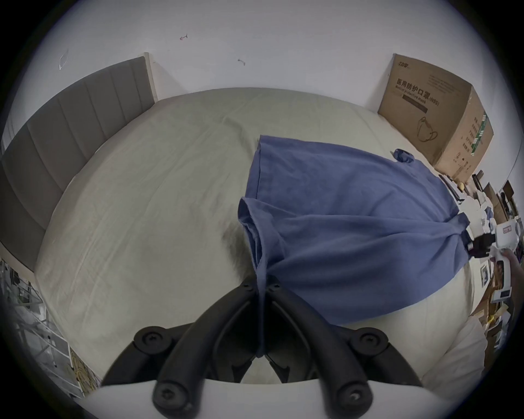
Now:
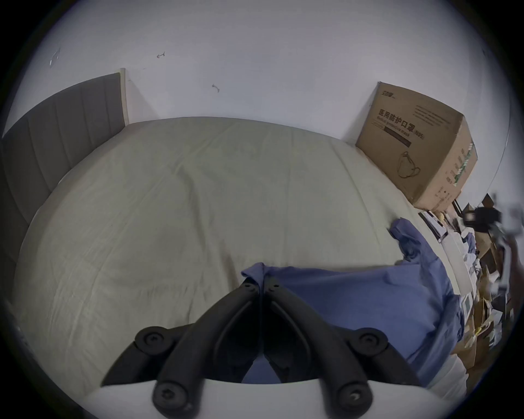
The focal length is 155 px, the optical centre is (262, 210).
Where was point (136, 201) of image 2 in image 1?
[189, 142]
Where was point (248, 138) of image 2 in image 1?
[278, 101]
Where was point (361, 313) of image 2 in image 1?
[391, 218]
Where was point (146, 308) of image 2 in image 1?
[205, 208]
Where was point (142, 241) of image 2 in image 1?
[200, 164]
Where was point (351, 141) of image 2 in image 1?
[373, 108]
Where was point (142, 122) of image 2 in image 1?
[172, 97]
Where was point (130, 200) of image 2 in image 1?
[182, 143]
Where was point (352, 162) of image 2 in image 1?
[374, 123]
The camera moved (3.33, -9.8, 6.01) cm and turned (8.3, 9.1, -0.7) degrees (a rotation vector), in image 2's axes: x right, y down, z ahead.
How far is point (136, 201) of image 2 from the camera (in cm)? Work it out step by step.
Same point in image 1: (189, 142)
Lens distortion: too large to triangulate
Depth: about 24.4 cm
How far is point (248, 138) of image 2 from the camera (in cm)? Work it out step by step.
Same point in image 1: (278, 101)
Lens distortion: too large to triangulate
Depth: about 53.1 cm
